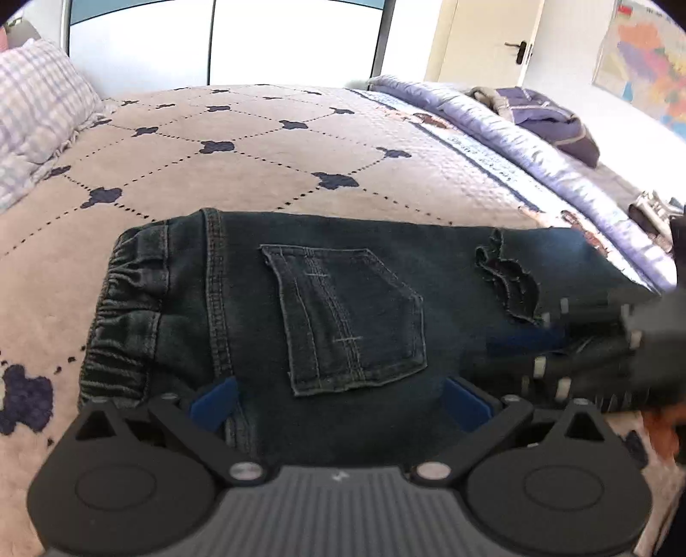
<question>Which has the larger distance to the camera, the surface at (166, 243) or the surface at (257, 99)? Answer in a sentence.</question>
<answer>Of the surface at (166, 243) and the surface at (257, 99), the more distant from the viewpoint is the surface at (257, 99).</answer>
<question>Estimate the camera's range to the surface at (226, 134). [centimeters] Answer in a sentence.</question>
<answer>From where the picture was taken, the surface at (226, 134) is about 49.1 centimetres away.</answer>
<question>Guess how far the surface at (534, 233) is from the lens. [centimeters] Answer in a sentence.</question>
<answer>The surface at (534, 233) lies at roughly 29.8 centimetres from the camera.</answer>
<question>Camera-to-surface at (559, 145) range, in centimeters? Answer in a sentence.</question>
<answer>The photo places the surface at (559, 145) at a depth of 69.0 centimetres.</answer>
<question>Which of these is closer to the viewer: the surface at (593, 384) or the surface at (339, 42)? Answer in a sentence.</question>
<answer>Weighing the surface at (593, 384) against the surface at (339, 42) for camera distance, the nearer is the surface at (593, 384).</answer>
